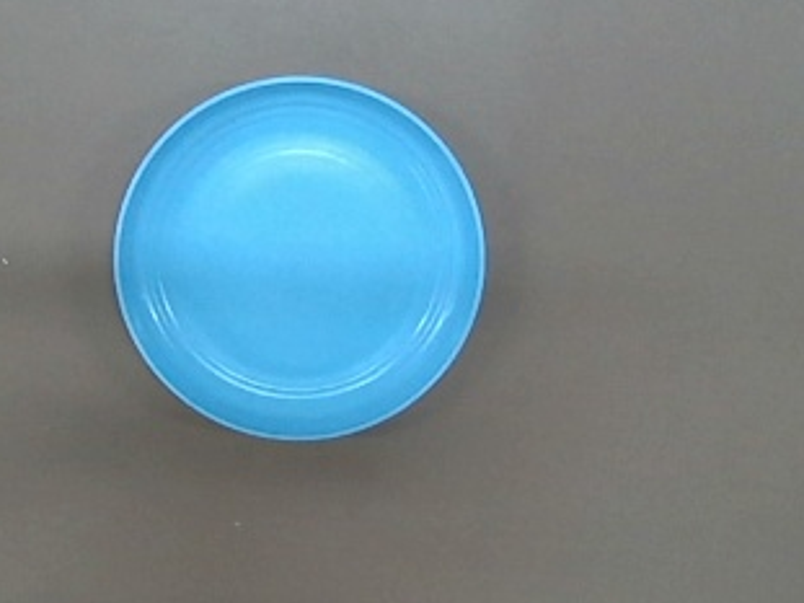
Wider than 10cm? I mean the blue plate.
Answer: yes
